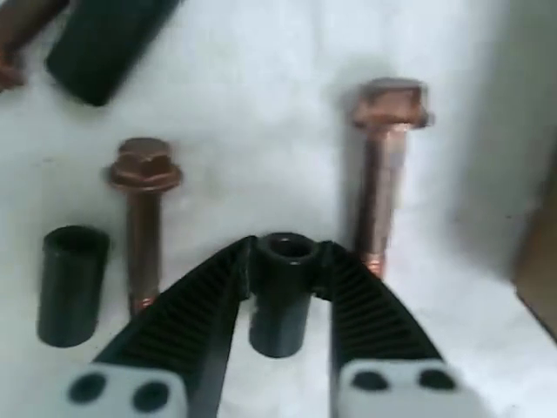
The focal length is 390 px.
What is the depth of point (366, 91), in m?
0.093
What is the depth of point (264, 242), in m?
0.111
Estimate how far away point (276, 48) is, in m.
0.096
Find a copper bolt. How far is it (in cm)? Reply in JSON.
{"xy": [389, 109], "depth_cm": 8.8}
